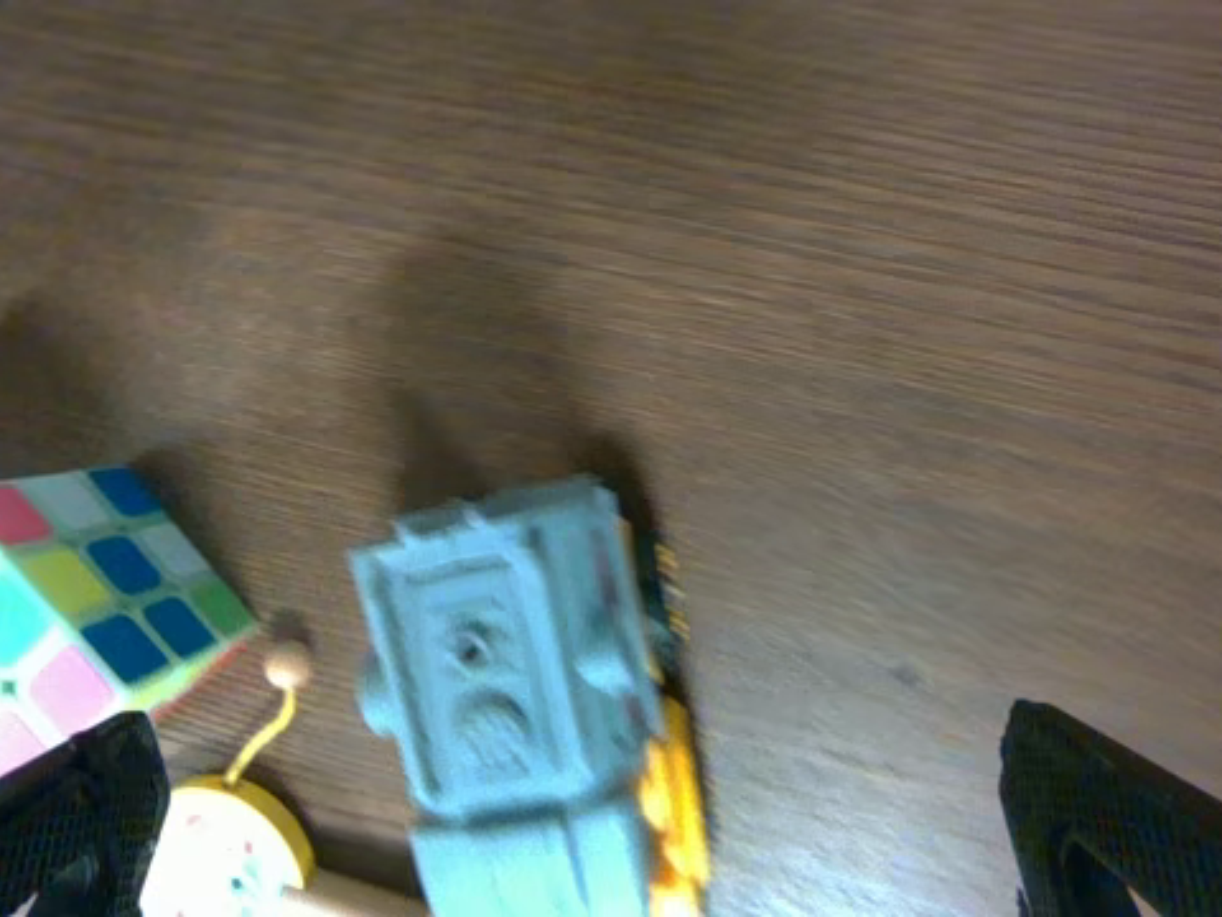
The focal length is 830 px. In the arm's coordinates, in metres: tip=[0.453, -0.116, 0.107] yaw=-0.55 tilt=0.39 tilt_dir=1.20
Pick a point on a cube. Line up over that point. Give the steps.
Cube: pixel (39, 612)
Where the gripper would land: (579, 653)
Error right in the image ≈ -0.108 m
Error up in the image ≈ 0.000 m
Image right, in the arm's axes = (cos(yaw), sin(yaw)) = (cos(-0.55), sin(-0.55)) = (0.853, -0.523)
Image up, in the arm's axes = (-sin(yaw), cos(yaw)) = (0.523, 0.853)
Move = error right × image right + error up × image up = -0.108 × (0.853, -0.523) + 0.000 × (0.523, 0.853) = (-0.092, 0.056) m
Goal = tip + move = (0.453, -0.116) + (-0.092, 0.056) = (0.361, -0.060) m
Length of the move = √((-0.092)² + 0.056²) = 0.108 m
Lined up to begin with (within 0.02 m)? 0.108 ≥ 0.02, so no
